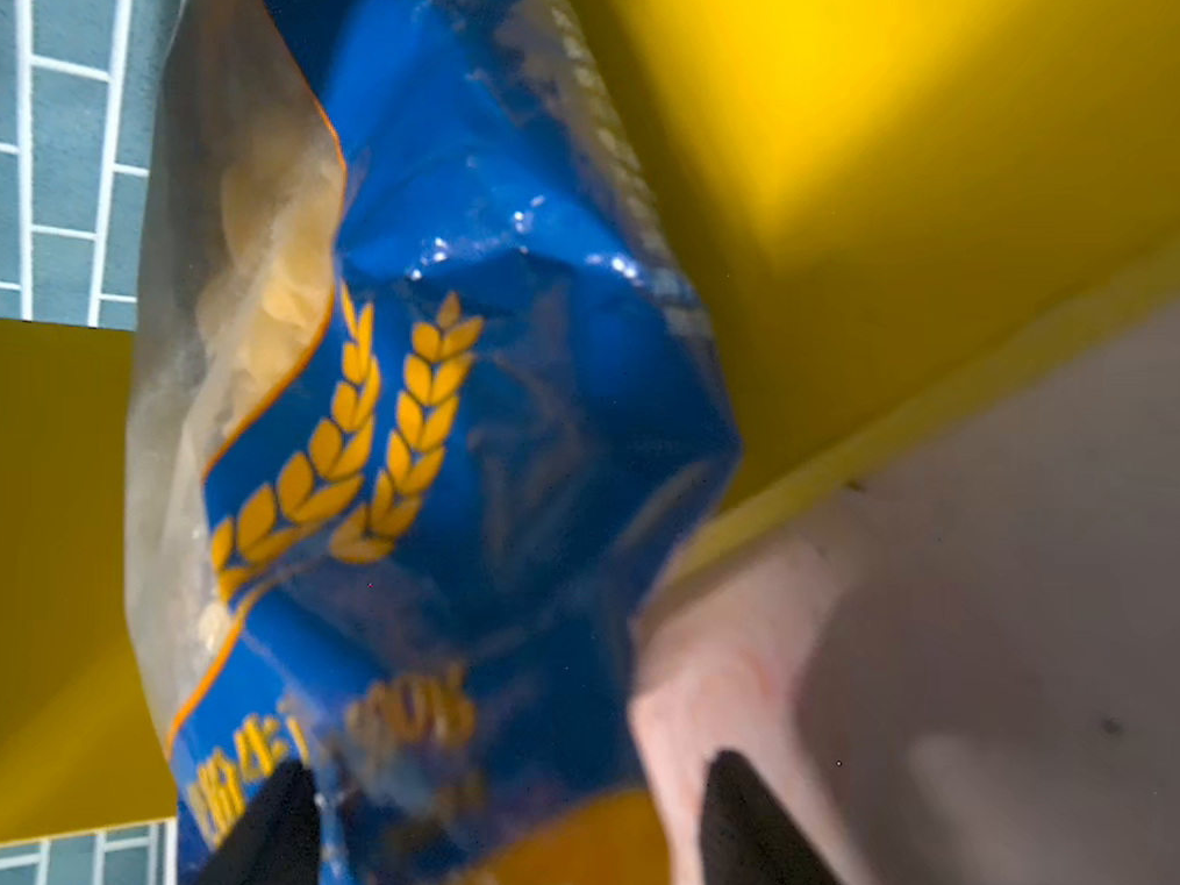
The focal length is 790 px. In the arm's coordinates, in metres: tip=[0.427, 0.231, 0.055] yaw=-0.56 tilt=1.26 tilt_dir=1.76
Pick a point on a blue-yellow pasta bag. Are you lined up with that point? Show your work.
Blue-yellow pasta bag: at (435, 445)
Where the gripper would land if it went straight down: (487, 793)
Offset right in the image ≈ 0.010 m (measured in the arm's xy plane; from this camera angle, the point appears left of the landing spot)
Offset up in the image ≈ 0.037 m
Image right, in the arm's axes = (cos(yaw), sin(yaw)) = (cos(-0.56), sin(-0.56)) = (0.847, -0.531)
Image up, in the arm's axes = (-sin(yaw), cos(yaw)) = (0.531, 0.847)
Move = offset right · image right + offset up · image up = 0.010 · (0.847, -0.531) + 0.037 · (0.531, 0.847) = (0.028, 0.026) m
Target = tip + move = (0.427, 0.231) + (0.028, 0.026) = (0.455, 0.257) m
Distance to move = √(0.028² + 0.026²) = 0.038 m
Lined up (within 0.02 m)? 0.038 ≥ 0.02, so no
